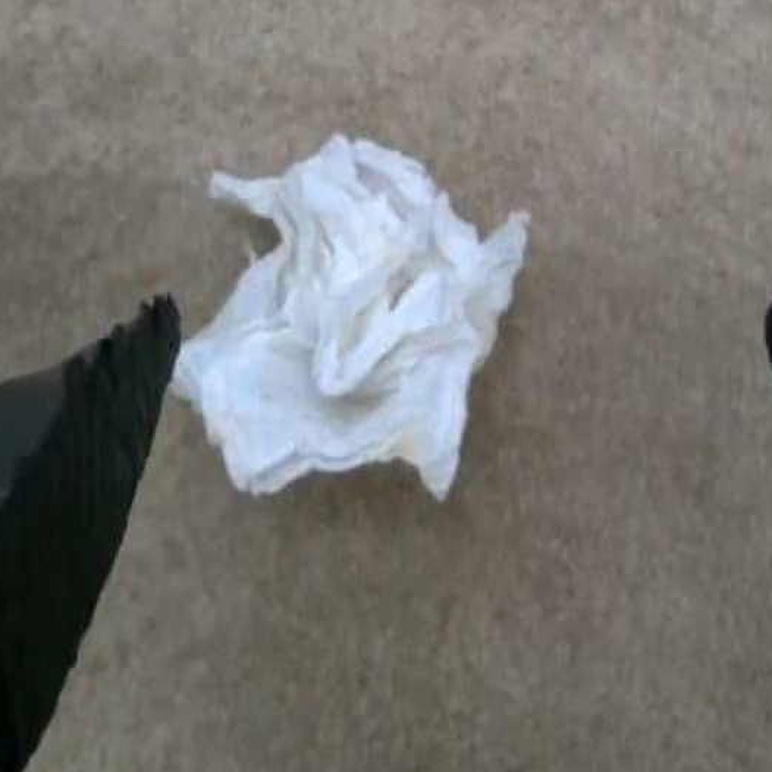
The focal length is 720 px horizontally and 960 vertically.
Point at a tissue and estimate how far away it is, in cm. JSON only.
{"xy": [355, 314], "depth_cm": 19.3}
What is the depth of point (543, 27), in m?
0.28
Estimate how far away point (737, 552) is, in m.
0.19
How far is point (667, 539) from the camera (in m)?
0.19
